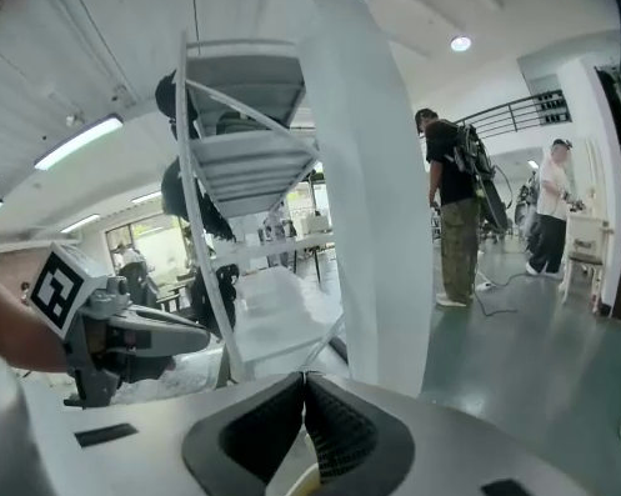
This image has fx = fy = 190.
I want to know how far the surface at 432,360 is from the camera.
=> 84.6 centimetres
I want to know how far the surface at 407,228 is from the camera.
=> 49.7 centimetres
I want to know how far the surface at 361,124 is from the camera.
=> 43.5 centimetres
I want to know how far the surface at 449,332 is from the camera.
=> 105.1 centimetres
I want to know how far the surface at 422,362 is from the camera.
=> 57.2 centimetres
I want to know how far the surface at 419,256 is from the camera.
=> 51.9 centimetres
